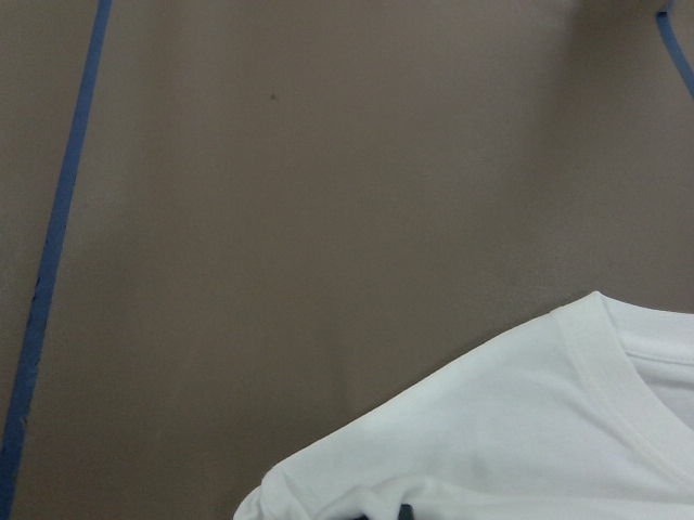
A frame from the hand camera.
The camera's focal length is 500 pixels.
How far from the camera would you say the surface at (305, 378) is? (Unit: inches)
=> 9.5 in or so.
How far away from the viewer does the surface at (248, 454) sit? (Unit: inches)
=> Around 8.9 in.
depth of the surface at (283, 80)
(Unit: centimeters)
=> 33.1 cm.
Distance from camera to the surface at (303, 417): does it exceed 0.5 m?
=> No
